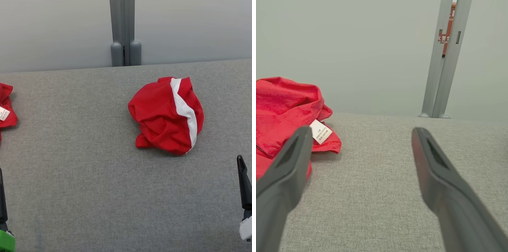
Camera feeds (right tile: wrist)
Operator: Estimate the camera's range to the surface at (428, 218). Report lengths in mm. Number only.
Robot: 273
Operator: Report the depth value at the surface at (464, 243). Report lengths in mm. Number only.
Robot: 66
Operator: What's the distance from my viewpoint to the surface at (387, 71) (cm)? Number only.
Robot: 75
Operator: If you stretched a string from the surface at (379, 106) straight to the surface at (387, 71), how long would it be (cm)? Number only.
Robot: 11
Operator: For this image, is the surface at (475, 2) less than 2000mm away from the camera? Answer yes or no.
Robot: yes
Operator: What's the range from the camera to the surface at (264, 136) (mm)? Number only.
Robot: 308
